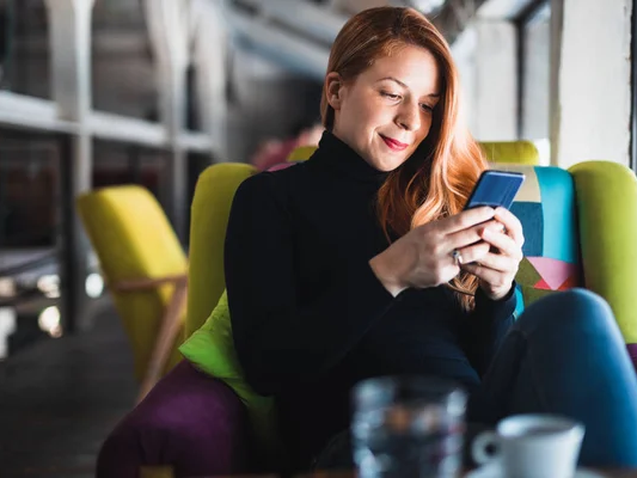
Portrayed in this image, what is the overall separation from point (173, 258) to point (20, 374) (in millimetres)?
1300

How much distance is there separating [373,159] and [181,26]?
7404 millimetres

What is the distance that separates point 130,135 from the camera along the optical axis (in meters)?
6.71

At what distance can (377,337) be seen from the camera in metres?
1.43

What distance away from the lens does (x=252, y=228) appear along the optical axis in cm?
143

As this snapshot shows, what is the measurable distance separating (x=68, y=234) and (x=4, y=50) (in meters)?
1.39

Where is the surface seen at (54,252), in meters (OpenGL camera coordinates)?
(-1.85, -0.10, -5.33)

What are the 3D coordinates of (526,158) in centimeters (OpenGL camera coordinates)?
(56, 22, -205)

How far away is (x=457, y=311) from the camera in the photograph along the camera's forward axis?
155cm

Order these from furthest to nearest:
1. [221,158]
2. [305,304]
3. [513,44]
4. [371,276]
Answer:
[221,158] → [513,44] → [305,304] → [371,276]

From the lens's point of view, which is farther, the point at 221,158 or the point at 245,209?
the point at 221,158

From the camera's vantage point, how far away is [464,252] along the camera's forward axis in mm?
1306

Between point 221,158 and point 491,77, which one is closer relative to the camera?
point 491,77

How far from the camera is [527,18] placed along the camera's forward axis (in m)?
4.54

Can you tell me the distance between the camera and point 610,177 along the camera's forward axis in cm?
186

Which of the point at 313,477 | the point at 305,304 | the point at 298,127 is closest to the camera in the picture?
the point at 313,477

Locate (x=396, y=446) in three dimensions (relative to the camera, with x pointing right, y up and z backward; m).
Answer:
(0.07, -0.20, -0.72)

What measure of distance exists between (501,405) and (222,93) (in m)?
10.7

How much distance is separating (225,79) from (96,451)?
9.54 metres

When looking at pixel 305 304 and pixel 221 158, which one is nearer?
pixel 305 304

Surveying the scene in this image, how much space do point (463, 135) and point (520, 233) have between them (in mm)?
331

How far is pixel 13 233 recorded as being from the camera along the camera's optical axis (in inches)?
188

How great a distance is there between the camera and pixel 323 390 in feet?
4.63
